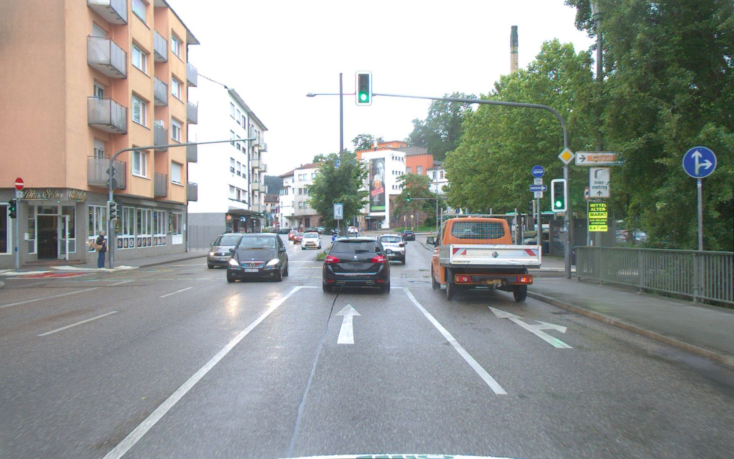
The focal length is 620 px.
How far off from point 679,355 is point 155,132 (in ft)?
119

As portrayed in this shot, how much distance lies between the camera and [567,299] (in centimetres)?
1360

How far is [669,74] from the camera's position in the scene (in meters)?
16.4

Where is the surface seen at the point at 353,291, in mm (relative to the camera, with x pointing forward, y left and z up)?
(16479, 517, -1668)

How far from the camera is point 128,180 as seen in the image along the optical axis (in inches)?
1343

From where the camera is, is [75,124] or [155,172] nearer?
[75,124]

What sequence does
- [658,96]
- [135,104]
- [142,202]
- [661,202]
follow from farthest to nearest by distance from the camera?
[142,202] > [135,104] > [658,96] > [661,202]

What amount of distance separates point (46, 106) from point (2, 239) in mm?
11030

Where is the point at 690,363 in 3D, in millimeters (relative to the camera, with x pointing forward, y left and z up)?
(7401, -3802, -1575)

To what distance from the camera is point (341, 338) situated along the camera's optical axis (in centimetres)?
876

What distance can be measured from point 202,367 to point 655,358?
18.1 ft

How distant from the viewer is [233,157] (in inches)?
2723

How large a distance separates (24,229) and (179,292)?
16.6m

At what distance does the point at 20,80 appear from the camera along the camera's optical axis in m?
28.6

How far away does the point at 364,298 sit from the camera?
1445 centimetres

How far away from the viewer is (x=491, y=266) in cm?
1306

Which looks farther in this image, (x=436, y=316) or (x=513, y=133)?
(x=513, y=133)

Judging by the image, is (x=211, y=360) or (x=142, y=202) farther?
(x=142, y=202)

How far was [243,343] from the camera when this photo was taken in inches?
324

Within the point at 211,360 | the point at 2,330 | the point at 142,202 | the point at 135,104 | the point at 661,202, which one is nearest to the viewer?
the point at 211,360

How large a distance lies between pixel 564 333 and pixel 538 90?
3023 cm

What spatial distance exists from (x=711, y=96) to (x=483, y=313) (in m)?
10.6

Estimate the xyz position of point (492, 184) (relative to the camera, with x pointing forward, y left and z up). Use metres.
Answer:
(52.93, -10.27, 3.32)
